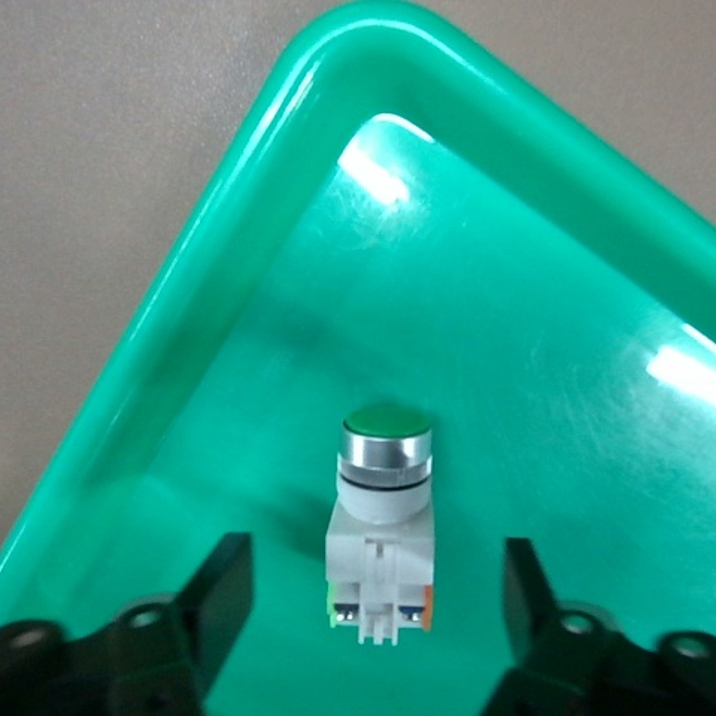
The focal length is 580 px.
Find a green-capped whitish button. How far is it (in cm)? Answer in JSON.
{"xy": [381, 421], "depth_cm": 17.2}
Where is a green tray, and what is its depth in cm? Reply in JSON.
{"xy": [410, 234], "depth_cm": 17.4}
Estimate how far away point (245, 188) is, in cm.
15.0
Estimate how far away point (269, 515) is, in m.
0.195
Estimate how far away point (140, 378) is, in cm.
16.4
